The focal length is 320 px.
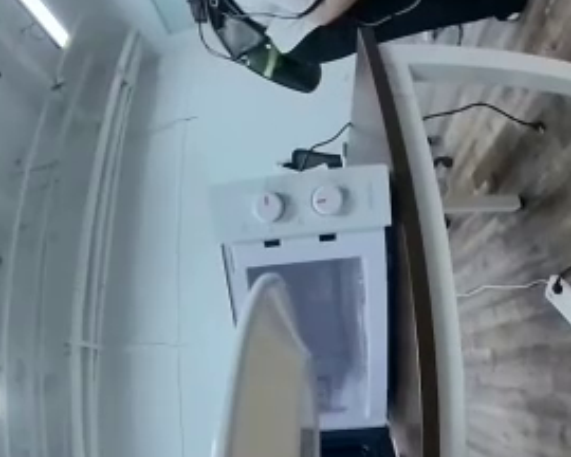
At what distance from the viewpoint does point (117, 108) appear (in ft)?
10.687

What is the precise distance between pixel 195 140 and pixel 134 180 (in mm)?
761

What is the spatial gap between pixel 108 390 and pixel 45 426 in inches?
25.81

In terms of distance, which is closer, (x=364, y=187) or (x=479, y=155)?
(x=364, y=187)

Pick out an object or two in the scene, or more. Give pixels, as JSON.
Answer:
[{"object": "plate", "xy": [261, 455]}]

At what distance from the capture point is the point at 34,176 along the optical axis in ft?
9.055

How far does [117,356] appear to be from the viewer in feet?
8.393

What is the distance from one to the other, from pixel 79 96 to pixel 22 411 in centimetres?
331.2

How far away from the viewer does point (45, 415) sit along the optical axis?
1.995m

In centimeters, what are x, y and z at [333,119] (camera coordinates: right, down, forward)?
(45.5, -106.3, 315.2)

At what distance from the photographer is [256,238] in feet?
1.414

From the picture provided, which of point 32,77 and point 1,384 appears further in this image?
point 32,77

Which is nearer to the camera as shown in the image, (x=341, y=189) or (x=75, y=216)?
(x=341, y=189)

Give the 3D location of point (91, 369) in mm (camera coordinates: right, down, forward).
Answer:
(-1598, 1072, 2176)

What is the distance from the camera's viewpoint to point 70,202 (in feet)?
9.372

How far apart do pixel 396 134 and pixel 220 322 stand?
7.983 feet

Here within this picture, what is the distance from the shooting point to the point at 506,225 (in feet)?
4.213

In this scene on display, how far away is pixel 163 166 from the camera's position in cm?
326.9
